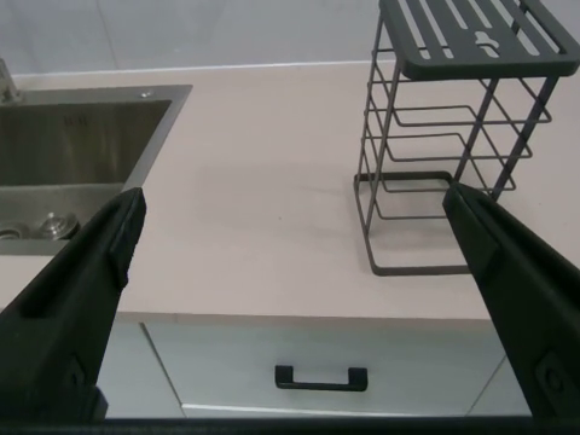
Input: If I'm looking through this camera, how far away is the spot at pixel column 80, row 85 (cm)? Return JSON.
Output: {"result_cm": 75.5}
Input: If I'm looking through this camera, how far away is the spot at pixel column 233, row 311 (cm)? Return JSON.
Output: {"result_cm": 33.9}
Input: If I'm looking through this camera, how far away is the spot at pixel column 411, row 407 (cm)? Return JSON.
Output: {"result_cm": 47.3}
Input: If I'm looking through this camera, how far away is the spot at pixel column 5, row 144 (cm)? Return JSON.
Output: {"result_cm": 72.7}
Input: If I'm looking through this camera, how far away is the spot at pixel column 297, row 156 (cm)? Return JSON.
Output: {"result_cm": 52.6}
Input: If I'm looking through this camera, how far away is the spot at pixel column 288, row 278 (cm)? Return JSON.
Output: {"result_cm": 36.6}
